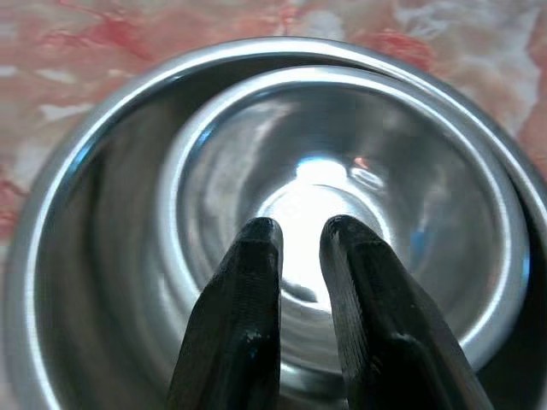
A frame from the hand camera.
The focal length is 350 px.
**Of the two, the spot at column 195, row 82 and the small steel bowl near column 343, row 196, which one is farther back? Tell me briefly.**
The small steel bowl near column 343, row 196 is more distant.

**Of the two, the spot at column 521, row 289 and the spot at column 313, row 90, which one is farther back? Tell me briefly.**
The spot at column 313, row 90 is more distant.

**Of the two, the spot at column 30, row 103 and the spot at column 386, row 45, which one is farther back? Tell me briefly.**
The spot at column 386, row 45 is more distant.

**Depth reading at the spot at column 343, row 63? Tell me briefly.**
Maybe 141mm.

**Quick sanity check: the spot at column 204, row 126 more than 60mm out from the camera? (yes/no)**
Yes.

**Please compute the straight-line distance between the small steel bowl near column 343, row 196 and the spot at column 204, row 126. Tell me briefly.**
They're about 70mm apart.

**how far away is the spot at column 386, row 45 from the spot at column 313, row 90
Tell me briefly.**
Approximately 125mm.

